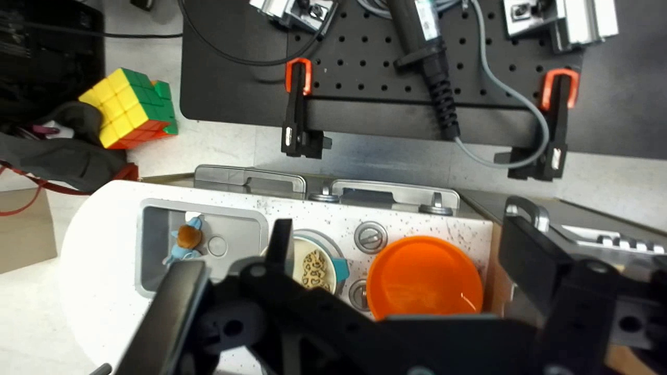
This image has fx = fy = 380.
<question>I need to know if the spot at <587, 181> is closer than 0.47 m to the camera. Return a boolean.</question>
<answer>False</answer>
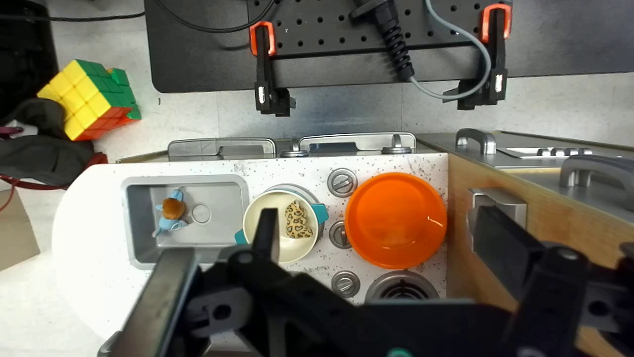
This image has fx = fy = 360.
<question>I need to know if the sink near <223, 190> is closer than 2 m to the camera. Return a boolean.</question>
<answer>True</answer>
